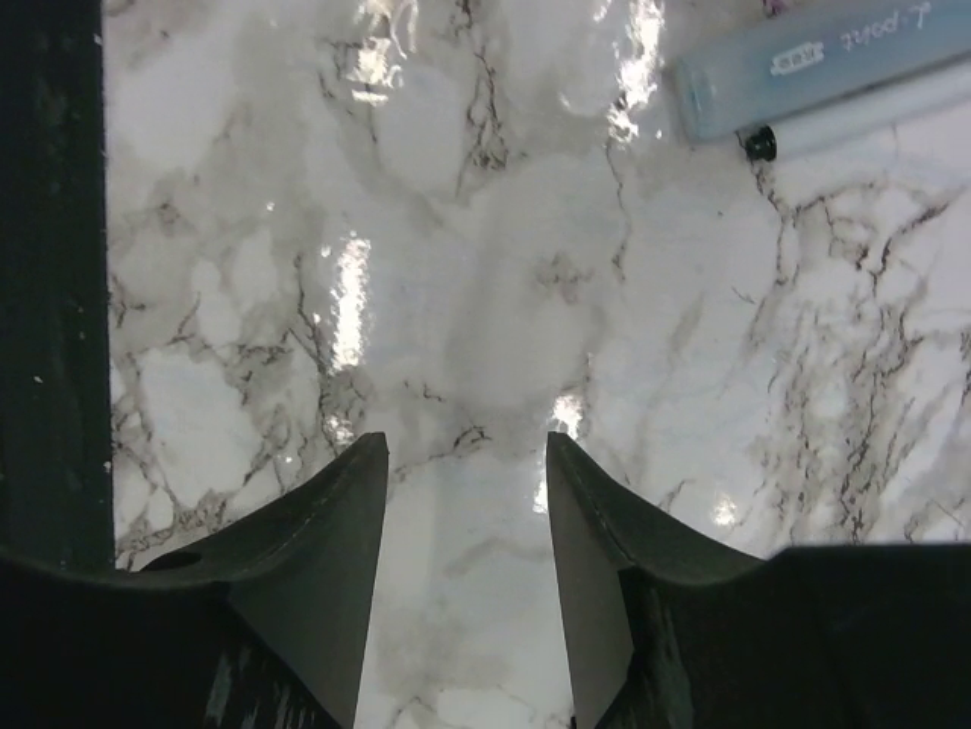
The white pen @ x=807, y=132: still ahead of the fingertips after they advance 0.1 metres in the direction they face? No.
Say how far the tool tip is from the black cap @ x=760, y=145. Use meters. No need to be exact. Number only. 0.11
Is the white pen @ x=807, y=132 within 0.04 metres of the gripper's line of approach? No.
